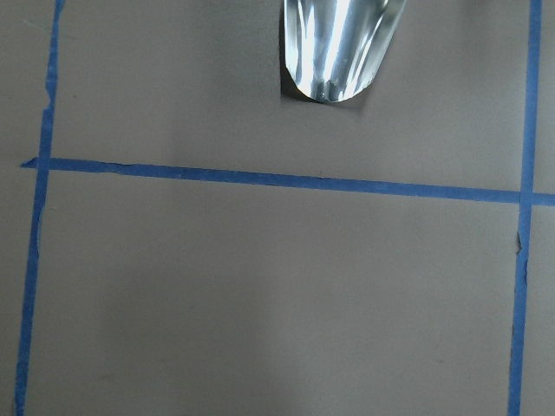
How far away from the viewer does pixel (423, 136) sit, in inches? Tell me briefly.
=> The camera is separated from pixel (423, 136) by 13.1 inches.
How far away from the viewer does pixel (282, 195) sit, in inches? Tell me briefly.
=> The camera is separated from pixel (282, 195) by 13.0 inches.
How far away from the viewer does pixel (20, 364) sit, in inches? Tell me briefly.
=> The camera is separated from pixel (20, 364) by 12.8 inches.
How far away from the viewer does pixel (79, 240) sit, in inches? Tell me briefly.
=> The camera is separated from pixel (79, 240) by 13.0 inches.
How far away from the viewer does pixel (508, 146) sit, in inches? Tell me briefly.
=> The camera is separated from pixel (508, 146) by 13.1 inches.
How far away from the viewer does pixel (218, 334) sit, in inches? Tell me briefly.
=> The camera is separated from pixel (218, 334) by 12.9 inches.
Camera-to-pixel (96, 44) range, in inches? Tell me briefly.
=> The range from the camera to pixel (96, 44) is 13.2 inches.
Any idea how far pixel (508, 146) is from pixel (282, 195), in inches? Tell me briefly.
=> In the real scene, pixel (508, 146) and pixel (282, 195) are separated by 7.6 inches, point to point.
